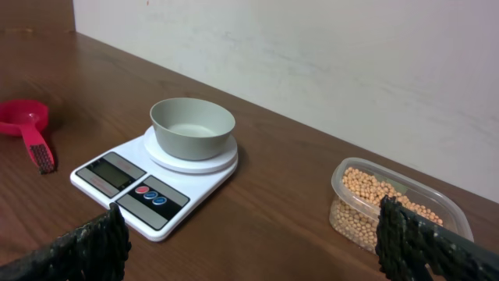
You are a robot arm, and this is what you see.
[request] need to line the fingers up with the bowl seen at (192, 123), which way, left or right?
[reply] left
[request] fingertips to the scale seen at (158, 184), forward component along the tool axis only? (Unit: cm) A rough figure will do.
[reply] 20 cm
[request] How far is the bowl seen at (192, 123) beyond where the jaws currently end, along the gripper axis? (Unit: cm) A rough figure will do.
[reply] 32 cm
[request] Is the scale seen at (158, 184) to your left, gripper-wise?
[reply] yes
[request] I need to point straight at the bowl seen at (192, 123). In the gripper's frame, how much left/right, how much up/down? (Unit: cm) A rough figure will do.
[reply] left 9 cm, down 8 cm
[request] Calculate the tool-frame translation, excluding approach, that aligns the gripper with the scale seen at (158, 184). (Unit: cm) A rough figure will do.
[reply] left 11 cm, down 11 cm
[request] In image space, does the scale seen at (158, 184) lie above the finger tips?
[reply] yes
